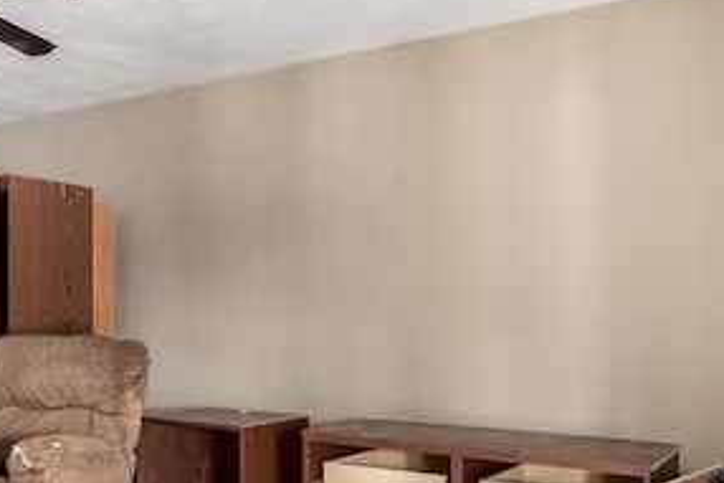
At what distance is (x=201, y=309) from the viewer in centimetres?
437

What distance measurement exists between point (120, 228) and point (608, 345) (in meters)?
2.85

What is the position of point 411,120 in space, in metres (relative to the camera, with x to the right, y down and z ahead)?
(0.22, -0.54, 3.76)

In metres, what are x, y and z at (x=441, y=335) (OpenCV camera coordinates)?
(0.35, 0.42, 3.61)

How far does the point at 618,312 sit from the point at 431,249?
0.85 m

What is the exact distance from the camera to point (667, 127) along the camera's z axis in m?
3.19

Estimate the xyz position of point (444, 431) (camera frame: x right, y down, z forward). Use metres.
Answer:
(0.33, 0.78, 3.30)

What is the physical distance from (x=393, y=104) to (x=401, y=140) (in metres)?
0.17

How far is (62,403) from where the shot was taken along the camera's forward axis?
3417 mm

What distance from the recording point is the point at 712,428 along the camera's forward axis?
3.02 meters

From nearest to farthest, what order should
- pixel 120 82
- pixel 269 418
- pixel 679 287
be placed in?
pixel 679 287
pixel 269 418
pixel 120 82

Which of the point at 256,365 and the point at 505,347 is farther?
the point at 256,365

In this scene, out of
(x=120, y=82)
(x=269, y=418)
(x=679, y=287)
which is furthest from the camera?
(x=120, y=82)

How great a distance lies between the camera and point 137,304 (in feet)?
15.2

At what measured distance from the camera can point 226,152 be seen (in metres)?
4.33

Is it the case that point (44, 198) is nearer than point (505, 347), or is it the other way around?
point (505, 347)

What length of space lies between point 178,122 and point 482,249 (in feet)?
6.38

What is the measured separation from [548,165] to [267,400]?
1807 millimetres

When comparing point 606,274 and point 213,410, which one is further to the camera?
point 213,410

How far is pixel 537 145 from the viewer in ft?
11.3

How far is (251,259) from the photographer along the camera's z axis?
4.20 meters

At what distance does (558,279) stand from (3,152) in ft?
12.3

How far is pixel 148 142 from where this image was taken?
4628mm
